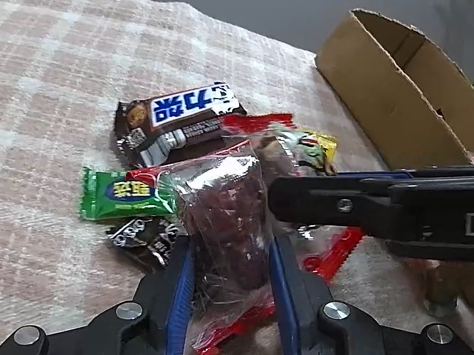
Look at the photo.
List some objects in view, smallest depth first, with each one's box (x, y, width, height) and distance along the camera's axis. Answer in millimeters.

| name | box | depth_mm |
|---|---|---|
| black candy wrapper | [107, 216, 79, 55] | 131 |
| green candy wrapper | [80, 167, 96, 54] | 137 |
| brown chocolate bar | [114, 82, 132, 85] | 159 |

